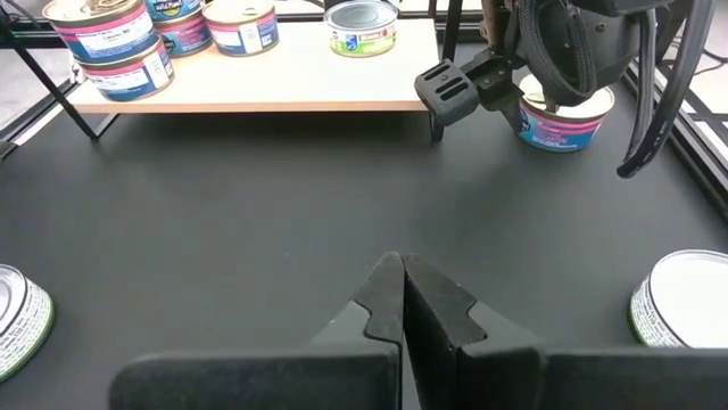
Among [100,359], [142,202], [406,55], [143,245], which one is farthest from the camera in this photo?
[406,55]

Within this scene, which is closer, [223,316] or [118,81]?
[223,316]

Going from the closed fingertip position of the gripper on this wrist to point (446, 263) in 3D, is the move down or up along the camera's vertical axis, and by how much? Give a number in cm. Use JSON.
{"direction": "down", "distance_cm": 2.5}

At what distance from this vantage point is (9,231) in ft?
1.098

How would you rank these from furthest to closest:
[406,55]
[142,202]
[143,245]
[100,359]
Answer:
[406,55]
[142,202]
[143,245]
[100,359]

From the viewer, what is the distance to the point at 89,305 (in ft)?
0.917

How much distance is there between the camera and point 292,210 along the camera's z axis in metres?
0.334

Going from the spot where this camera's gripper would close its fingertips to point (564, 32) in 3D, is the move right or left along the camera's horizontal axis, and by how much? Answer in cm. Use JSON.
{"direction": "right", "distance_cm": 11.2}

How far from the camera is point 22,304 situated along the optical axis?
246mm

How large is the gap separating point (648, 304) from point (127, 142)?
502mm

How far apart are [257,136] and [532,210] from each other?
11.50 inches

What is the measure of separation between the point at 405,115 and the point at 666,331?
303mm

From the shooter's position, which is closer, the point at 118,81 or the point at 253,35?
the point at 118,81

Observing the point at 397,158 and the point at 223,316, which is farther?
the point at 397,158

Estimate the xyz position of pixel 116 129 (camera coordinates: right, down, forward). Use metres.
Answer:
(-0.297, -0.092, 0.436)

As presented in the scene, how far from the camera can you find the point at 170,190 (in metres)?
0.360

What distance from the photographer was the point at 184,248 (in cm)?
31.2

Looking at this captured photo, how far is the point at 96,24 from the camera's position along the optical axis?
0.326 m

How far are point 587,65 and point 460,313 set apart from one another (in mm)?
218

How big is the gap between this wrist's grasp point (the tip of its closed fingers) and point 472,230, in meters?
0.213

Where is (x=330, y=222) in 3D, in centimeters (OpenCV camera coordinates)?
(-3.1, 1.4, 32.2)

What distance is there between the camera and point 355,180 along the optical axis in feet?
1.164

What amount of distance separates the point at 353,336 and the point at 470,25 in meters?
0.569

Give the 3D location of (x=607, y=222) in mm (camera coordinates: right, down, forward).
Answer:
(201, 13, 305)

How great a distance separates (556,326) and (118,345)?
0.303 metres

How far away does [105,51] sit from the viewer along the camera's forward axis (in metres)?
0.341

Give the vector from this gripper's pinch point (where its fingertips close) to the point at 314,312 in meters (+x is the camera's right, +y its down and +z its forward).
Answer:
(-0.048, 0.057, 0.157)
